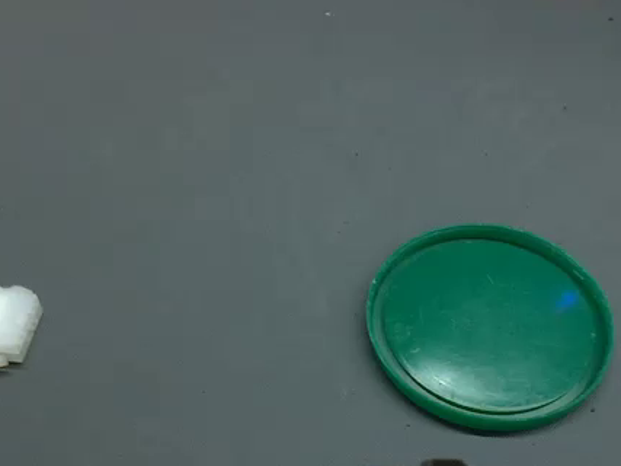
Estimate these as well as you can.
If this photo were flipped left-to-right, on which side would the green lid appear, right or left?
left
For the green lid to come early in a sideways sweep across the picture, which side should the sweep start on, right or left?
right
